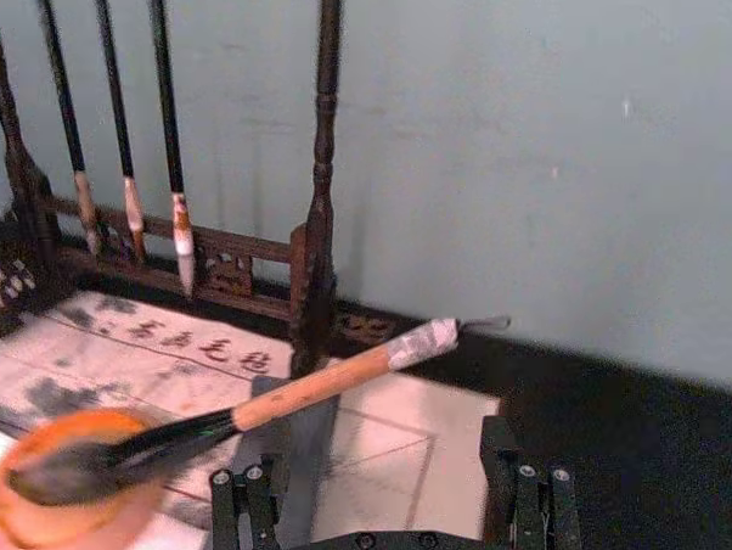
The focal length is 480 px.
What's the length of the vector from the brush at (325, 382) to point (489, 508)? approx. 14.0 centimeters
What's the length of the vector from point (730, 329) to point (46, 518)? approx. 48.7 centimeters
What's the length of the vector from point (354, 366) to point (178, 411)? approx. 17.7 centimeters
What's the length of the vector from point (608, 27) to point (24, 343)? approx. 49.9 centimeters
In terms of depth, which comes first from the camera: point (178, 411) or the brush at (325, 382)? the brush at (325, 382)
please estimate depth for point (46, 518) approx. 24.1 centimeters
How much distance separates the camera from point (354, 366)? approx. 21.8 centimeters
